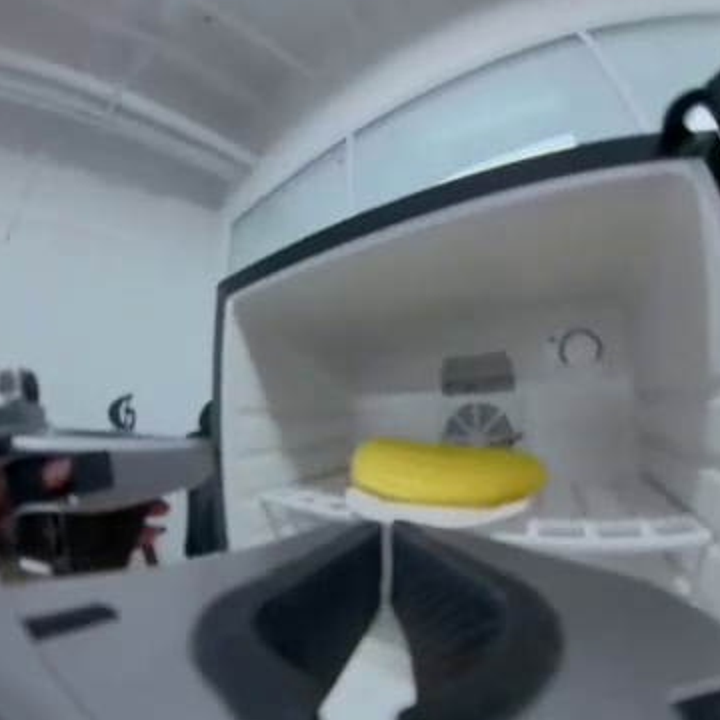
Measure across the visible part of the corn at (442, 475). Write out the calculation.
Actual span ≈ 13.8 cm
Endpoints: (353, 466), (542, 485)
Apparent span = sqrt((542 - 353)^2 + (485 - 466)^2) = 190 px
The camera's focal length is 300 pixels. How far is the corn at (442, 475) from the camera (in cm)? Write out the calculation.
Distance = focal length * actual span / apparent span = 300 * 13.8 / 190 = 21.8 cm
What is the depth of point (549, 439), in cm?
29.8
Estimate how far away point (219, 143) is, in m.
1.502
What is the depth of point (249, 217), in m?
1.647
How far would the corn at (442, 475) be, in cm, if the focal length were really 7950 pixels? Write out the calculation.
Distance = focal length * actual span / apparent span = 7950 * 13.8 / 190 = 577.4 cm
